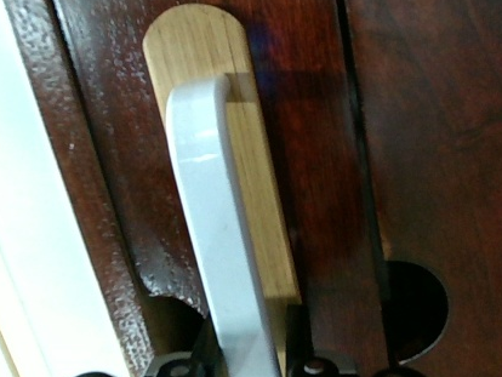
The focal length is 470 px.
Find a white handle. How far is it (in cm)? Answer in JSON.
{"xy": [197, 131], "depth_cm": 11.7}
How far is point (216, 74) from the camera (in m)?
0.14
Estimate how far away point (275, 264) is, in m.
0.15
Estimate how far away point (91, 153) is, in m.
0.15
